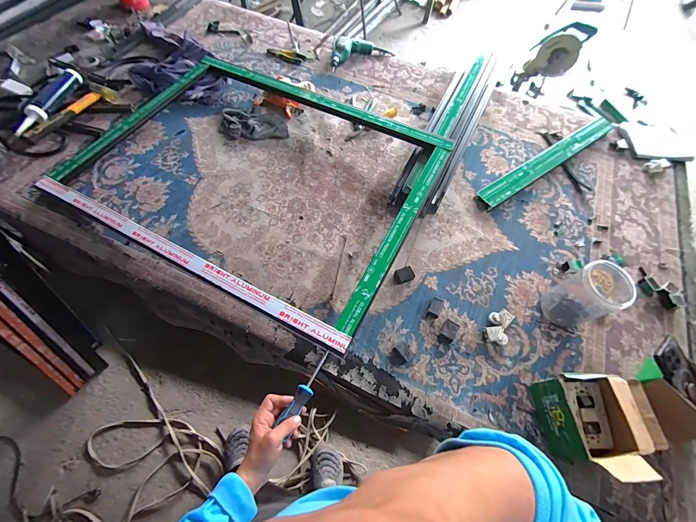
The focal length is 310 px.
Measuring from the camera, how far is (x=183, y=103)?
106.6 cm

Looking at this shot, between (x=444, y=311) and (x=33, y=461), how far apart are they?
1680 mm

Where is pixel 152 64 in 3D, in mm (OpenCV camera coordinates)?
(-731, -733, 1143)

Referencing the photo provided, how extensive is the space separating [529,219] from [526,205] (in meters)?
0.054

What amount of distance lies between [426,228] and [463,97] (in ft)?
1.823

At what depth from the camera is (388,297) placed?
755mm

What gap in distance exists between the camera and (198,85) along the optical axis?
110.6cm

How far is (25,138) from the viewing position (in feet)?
3.036

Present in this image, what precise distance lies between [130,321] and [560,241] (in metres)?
1.740

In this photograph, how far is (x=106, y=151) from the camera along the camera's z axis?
0.920m

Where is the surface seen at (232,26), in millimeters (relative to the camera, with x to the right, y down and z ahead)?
(-516, -1051, 1373)

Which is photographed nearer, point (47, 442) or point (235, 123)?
point (235, 123)

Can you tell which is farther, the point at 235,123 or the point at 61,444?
the point at 61,444

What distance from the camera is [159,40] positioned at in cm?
124.4

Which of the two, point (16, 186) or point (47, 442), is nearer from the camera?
point (16, 186)

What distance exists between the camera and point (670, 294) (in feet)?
2.581

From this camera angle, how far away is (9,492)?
3.816 ft

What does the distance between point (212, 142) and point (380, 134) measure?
0.558 meters

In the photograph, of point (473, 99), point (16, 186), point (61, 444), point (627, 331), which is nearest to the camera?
point (627, 331)

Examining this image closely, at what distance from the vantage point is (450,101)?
1.071m

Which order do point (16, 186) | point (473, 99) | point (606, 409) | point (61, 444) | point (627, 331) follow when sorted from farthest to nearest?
point (61, 444)
point (473, 99)
point (16, 186)
point (627, 331)
point (606, 409)

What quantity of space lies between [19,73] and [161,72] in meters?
0.623

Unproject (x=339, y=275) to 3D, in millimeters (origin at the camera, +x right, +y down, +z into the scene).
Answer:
(-22, 36, 773)
